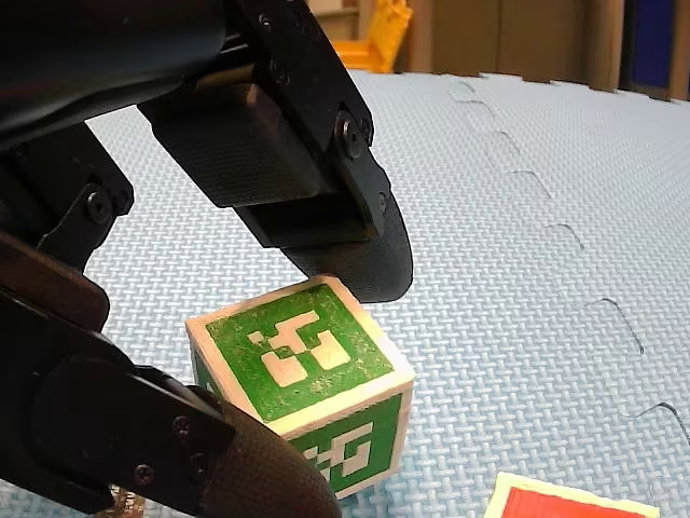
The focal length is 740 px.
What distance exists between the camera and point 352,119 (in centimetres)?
12.7

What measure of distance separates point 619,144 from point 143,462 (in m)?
0.362

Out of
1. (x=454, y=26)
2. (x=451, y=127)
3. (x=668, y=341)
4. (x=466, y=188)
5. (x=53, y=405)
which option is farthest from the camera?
(x=454, y=26)

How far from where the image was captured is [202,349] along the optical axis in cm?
13.7

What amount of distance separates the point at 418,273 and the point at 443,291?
0.014 meters

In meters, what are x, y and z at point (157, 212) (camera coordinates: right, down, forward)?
(-0.054, -0.033, 0.285)

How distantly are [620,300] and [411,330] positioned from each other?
7.8cm

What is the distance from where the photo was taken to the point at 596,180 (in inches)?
12.45

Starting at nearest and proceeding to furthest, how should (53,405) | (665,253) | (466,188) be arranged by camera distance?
1. (53,405)
2. (665,253)
3. (466,188)

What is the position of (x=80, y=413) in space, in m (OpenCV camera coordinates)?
(-0.025, 0.014, 0.083)

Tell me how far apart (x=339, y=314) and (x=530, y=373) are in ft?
0.248

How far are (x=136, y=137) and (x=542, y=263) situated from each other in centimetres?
22.2

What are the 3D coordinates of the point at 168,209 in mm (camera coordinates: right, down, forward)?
(-50, -34, 287)

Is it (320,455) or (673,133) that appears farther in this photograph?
(673,133)

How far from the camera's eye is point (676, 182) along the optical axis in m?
0.321

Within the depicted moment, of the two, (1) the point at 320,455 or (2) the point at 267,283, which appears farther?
(2) the point at 267,283

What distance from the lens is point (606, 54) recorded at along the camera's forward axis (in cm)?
206.2

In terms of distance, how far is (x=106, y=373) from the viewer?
84mm

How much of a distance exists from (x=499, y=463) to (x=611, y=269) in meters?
0.115

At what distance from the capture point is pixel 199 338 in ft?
0.457

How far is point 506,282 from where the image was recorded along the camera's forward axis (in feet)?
0.769

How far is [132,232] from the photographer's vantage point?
27.0cm
